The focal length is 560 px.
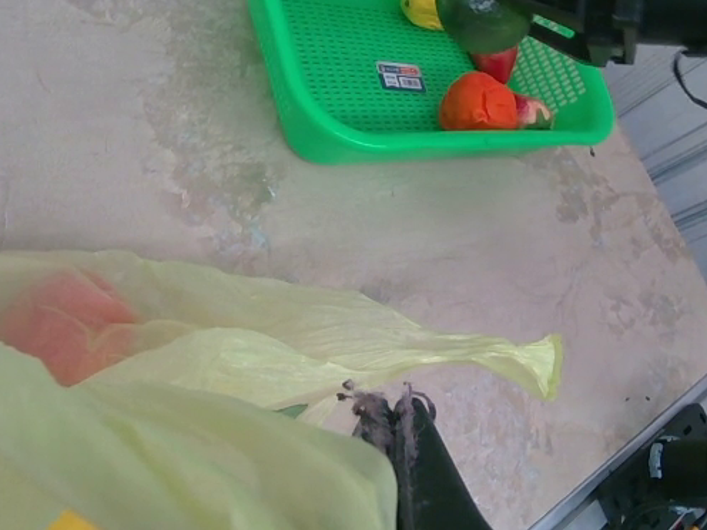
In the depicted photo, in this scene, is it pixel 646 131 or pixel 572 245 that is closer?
pixel 572 245

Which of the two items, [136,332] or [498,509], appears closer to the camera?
[136,332]

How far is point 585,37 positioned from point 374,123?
0.240 m

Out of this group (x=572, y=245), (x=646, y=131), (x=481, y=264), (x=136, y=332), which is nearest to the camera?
(x=136, y=332)

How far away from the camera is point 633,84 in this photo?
77.3 cm

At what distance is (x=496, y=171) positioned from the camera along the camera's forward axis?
0.594 metres

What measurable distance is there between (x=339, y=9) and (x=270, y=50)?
0.156 metres

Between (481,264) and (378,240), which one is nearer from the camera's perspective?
(378,240)

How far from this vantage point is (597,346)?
0.576 metres

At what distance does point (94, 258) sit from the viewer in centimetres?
36.0

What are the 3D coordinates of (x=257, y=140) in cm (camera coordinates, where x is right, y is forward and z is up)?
(-8.1, 47.0, 10.6)

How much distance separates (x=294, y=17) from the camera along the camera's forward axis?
53.1cm

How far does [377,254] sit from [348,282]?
41 mm

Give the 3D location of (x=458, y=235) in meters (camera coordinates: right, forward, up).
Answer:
(0.102, 0.537, 0.029)

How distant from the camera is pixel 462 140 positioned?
1.457 ft

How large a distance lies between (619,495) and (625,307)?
20.6 centimetres

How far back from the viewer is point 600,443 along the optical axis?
0.534 m

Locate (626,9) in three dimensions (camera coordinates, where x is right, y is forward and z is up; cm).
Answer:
(14.7, 28.3, 13.8)

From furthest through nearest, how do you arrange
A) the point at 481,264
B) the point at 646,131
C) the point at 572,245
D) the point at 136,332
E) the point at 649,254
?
the point at 646,131 > the point at 649,254 > the point at 572,245 > the point at 481,264 > the point at 136,332

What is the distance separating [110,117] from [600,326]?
51.1 centimetres

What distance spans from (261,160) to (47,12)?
0.194 m

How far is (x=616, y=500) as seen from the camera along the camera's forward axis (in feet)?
1.662

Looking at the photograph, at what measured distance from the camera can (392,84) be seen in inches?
21.91
